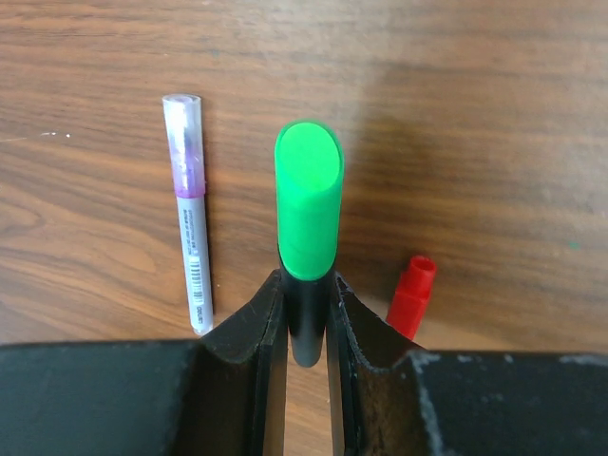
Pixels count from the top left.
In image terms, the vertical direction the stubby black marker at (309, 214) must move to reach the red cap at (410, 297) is down.
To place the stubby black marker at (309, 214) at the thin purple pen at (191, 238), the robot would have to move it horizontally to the left in the image.
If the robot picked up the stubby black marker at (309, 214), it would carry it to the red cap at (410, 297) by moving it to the right in the frame.
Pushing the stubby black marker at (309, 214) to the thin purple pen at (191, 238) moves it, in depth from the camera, farther
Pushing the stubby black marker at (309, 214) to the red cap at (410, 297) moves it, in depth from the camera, farther
